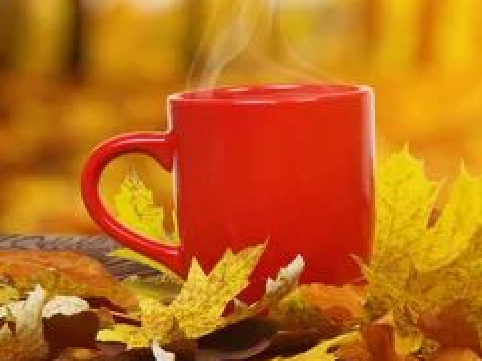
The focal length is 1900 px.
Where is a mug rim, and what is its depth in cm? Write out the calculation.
Location: (268, 94)
Edges: (169, 98), (369, 90)
Size in the image = √((369 - 169)² + (98 - 90)²) = 200 px
Physical size ≈ 8.6 cm
Depth = focal length · physical size / size in the image = 1900 · 8.6 / 200 = 81.7 cm
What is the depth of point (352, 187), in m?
0.748
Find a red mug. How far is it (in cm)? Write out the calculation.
Location: (258, 179)
Edges: (82, 185), (373, 175)
Size in the image = √((373 - 82)² + (185 - 175)²) = 291 px
Physical size ≈ 11.4 cm
Depth = focal length · physical size / size in the image = 1900 · 11.4 / 291 = 74.4 cm
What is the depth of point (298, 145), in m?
0.737
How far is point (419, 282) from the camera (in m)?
0.664
